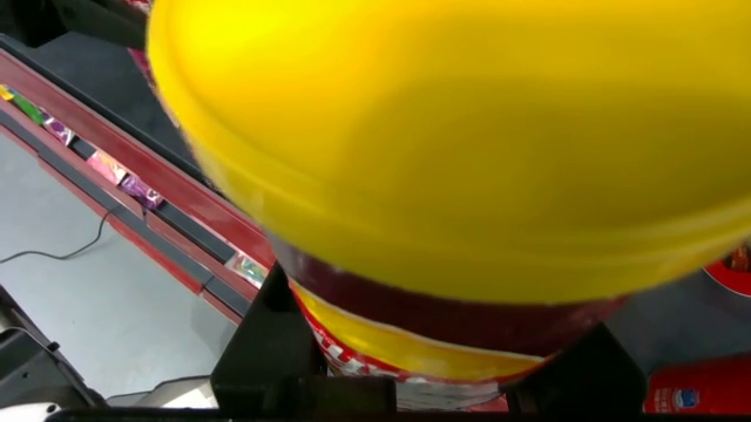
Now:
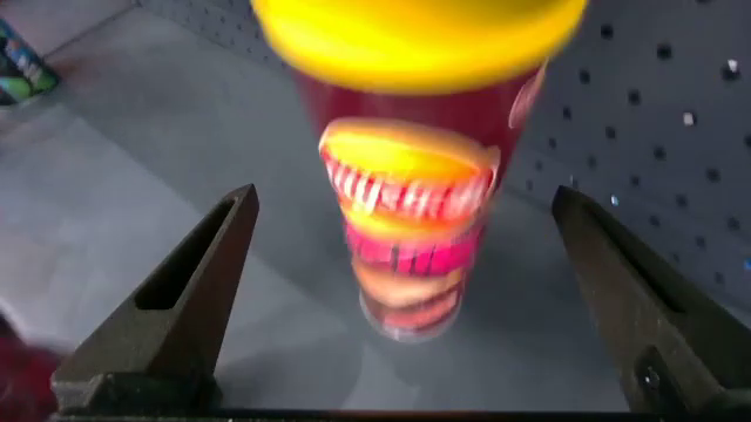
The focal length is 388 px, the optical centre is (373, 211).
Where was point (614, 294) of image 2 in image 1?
on the gripper
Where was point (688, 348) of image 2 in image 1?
on the gripper
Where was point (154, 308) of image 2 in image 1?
on the gripper
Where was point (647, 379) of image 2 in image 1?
on the gripper
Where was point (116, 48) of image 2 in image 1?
out of view
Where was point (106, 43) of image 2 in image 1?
out of view
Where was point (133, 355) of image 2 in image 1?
on the gripper
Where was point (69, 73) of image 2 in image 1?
out of view
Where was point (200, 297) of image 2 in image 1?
on the gripper
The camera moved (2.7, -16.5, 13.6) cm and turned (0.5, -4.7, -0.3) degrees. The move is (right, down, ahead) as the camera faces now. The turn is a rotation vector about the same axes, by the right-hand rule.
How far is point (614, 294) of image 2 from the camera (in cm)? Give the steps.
In image 1: it moves with the camera, so can't triangulate
Depth ≈ 9.1 cm
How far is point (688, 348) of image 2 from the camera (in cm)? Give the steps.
In image 1: it moves with the camera, so can't triangulate
Depth ≈ 6.8 cm
